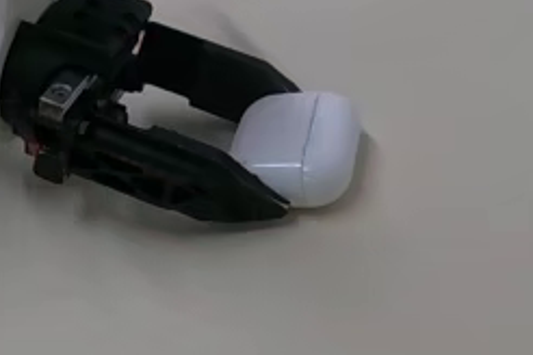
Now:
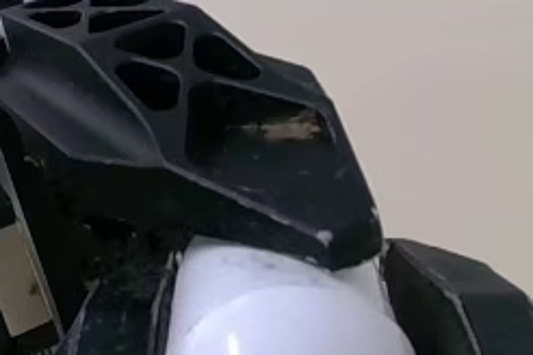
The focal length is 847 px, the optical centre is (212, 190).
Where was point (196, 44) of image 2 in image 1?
on the gripper
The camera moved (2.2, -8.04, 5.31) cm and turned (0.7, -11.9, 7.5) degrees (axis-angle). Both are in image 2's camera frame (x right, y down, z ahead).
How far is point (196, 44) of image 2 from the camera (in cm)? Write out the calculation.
In image 1: it moves with the camera, so can't triangulate
Estimated depth ≈ 10.1 cm
